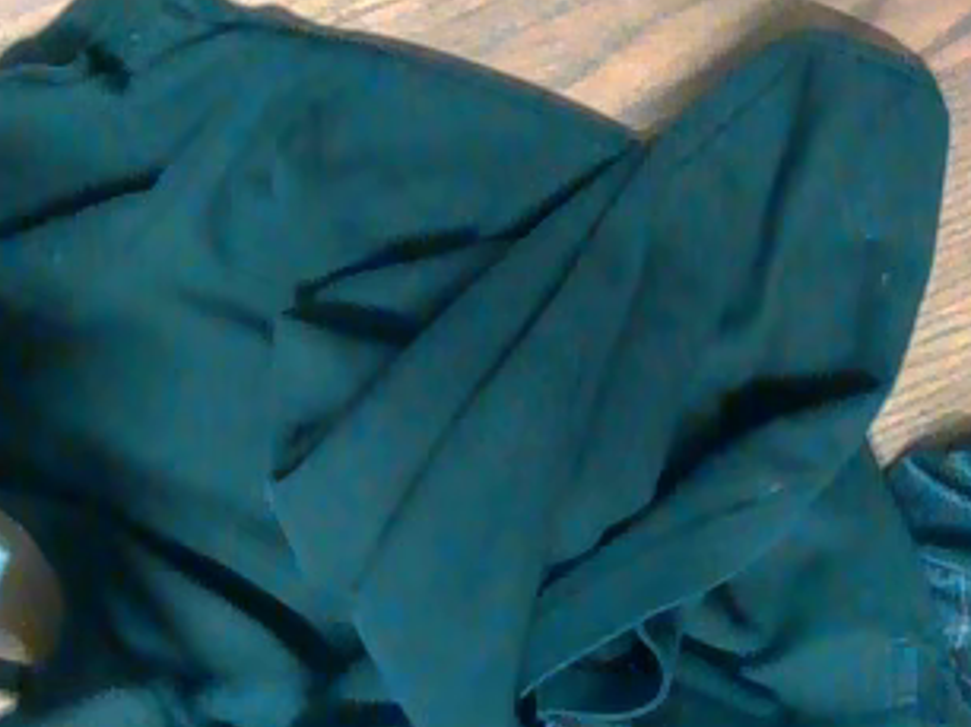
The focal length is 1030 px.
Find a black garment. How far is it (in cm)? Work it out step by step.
Location: (398, 363)
Endpoints: (40, 543), (935, 220)
Size in the image = √((935 − 40)² + (543 − 220)²) = 952 px
Physical size ≈ 34.0 cm
Depth = focal length × physical size / size in the image = 1030 × 34.0 / 952 = 36.8 cm
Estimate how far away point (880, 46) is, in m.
0.350
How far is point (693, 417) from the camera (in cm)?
35.3
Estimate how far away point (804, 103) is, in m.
0.344
